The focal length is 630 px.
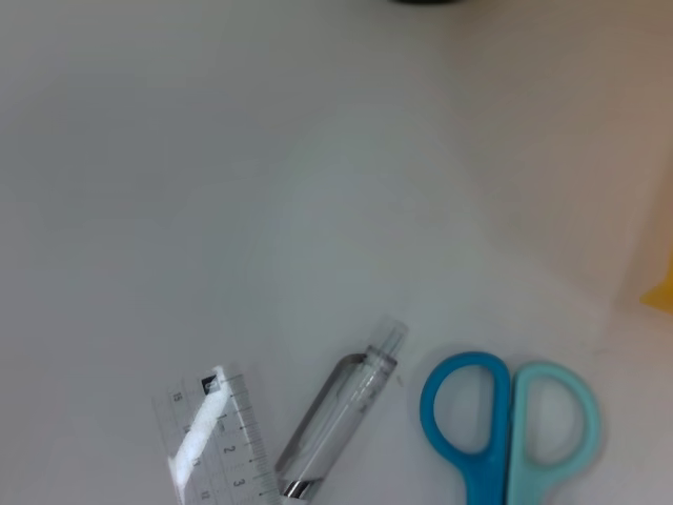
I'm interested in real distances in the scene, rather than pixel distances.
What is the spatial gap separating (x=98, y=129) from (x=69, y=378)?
9.2 centimetres

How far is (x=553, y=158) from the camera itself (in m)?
0.22

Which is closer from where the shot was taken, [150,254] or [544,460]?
[544,460]

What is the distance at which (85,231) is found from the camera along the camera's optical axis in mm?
231

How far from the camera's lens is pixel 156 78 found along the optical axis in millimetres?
244

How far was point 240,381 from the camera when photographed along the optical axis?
200mm

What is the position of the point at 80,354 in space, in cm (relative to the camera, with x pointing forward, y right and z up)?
(22.0, -9.0, -3.4)

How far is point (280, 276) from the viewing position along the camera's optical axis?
0.22 m

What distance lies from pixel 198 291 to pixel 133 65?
9.4 centimetres

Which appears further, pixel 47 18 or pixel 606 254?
pixel 47 18

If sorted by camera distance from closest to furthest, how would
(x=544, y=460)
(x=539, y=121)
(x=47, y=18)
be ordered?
(x=544, y=460) → (x=539, y=121) → (x=47, y=18)

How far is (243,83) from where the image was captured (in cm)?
23.8

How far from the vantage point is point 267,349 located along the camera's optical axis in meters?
0.21

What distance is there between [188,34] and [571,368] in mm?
183

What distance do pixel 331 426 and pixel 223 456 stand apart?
3.4 centimetres

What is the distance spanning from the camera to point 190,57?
244mm

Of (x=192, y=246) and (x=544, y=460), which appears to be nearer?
(x=544, y=460)

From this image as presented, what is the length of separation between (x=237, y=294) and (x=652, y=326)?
0.13 metres

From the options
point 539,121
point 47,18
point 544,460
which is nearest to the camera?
point 544,460

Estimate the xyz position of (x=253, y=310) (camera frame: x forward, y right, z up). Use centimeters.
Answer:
(21.6, -3.0, -1.9)

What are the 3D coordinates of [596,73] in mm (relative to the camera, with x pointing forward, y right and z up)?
(221, 87, 62)

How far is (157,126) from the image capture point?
0.782ft

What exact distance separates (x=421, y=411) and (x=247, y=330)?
6.3cm
